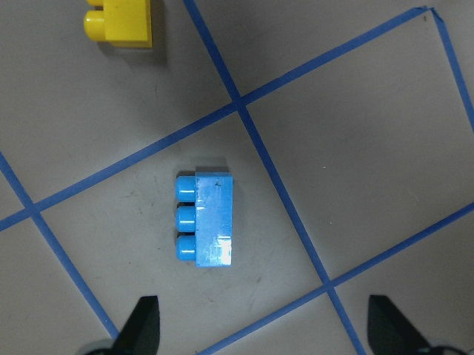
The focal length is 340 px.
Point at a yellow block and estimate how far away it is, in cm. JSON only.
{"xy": [122, 25], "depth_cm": 30.7}
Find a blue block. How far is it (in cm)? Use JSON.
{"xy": [208, 218], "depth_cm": 34.4}
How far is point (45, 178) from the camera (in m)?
0.35
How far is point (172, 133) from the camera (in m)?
0.36
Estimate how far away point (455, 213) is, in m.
0.42
